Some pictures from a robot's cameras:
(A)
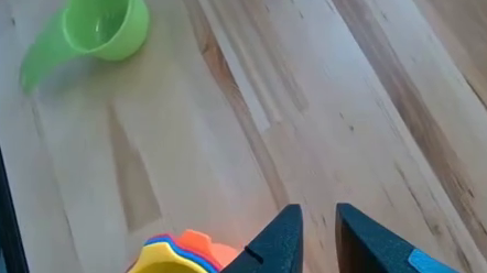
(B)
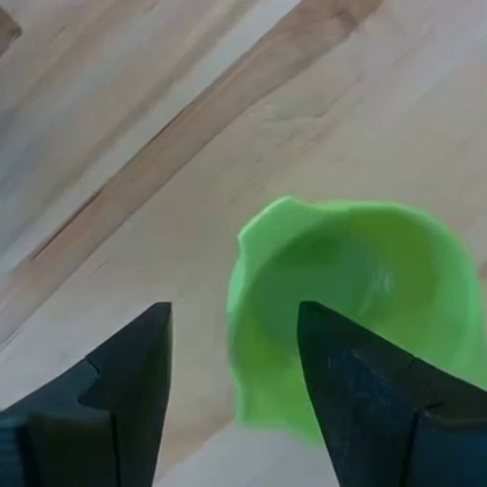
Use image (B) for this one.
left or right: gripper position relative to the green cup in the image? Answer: left
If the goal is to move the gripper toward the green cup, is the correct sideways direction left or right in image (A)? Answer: left
